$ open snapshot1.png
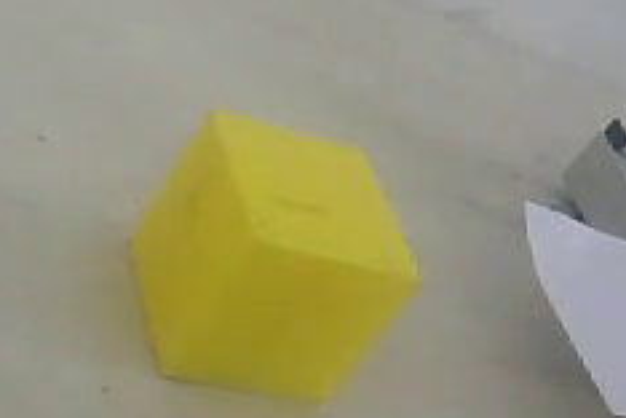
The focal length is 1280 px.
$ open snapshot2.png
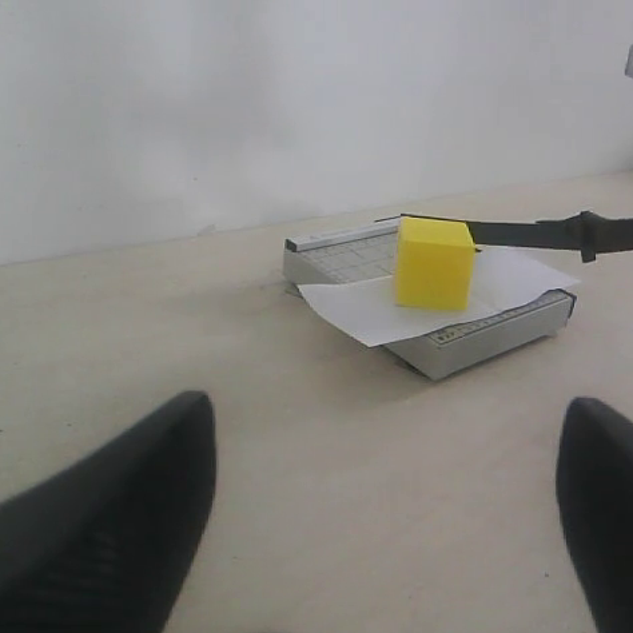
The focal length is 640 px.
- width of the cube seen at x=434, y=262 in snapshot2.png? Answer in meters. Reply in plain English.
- Approximately 0.064 meters.
